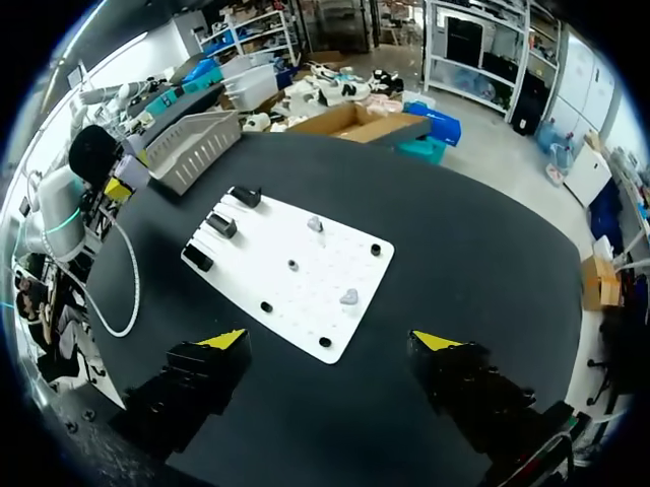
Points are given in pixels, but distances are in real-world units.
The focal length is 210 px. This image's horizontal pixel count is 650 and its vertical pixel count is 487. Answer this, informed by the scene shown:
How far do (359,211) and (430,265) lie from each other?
122 mm

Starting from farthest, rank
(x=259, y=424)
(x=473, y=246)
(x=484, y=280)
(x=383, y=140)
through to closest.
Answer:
(x=383, y=140) → (x=473, y=246) → (x=484, y=280) → (x=259, y=424)

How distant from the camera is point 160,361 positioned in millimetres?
229

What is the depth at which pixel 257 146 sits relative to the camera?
419 mm

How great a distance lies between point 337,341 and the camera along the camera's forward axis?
0.706 feet

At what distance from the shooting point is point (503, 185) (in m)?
1.193

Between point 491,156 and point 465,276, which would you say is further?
point 491,156

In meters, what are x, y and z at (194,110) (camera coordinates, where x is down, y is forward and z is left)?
(-0.904, 0.908, 0.842)

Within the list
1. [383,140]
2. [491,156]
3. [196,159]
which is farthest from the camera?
[491,156]

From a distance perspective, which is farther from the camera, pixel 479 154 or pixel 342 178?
pixel 479 154

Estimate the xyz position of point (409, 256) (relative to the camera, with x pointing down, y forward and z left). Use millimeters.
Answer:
(2, 254, -100)

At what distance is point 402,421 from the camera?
17.0 centimetres

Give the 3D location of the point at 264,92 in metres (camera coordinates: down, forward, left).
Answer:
(-1.322, 1.321, 0.529)

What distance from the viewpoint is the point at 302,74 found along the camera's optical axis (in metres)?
1.906

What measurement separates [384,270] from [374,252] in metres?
0.025

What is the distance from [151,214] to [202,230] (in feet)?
0.801

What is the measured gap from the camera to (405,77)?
2.274 m

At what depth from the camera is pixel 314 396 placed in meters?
0.198

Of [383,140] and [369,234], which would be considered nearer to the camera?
[369,234]

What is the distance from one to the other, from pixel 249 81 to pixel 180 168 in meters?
1.445

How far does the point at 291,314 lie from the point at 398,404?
0.159 meters

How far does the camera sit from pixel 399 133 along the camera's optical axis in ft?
1.515

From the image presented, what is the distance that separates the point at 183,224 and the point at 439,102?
2.761m
